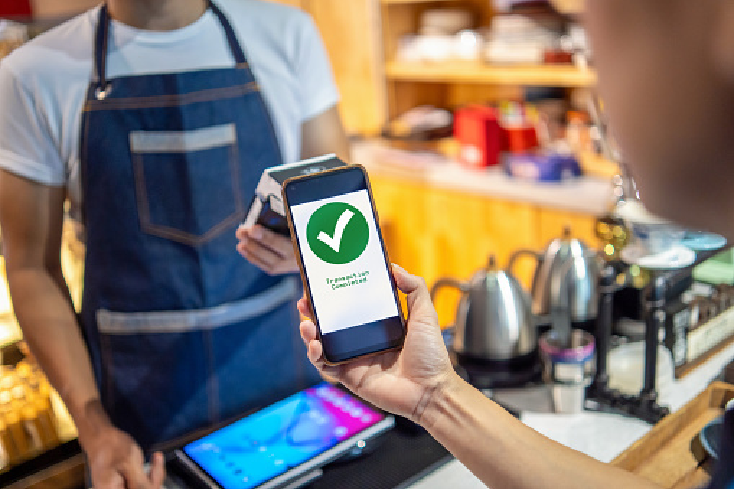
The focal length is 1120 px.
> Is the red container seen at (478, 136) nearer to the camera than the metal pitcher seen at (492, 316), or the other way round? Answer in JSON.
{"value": "metal pitcher"}
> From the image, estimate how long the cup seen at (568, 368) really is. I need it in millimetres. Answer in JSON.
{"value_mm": 128}
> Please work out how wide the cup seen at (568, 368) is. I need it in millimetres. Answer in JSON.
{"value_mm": 81}
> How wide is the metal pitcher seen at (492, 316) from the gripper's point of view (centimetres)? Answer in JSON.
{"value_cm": 15.1}
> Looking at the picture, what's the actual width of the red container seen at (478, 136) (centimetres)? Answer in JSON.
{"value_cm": 13.2}
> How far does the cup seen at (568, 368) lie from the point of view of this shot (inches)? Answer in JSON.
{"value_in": 70.6}
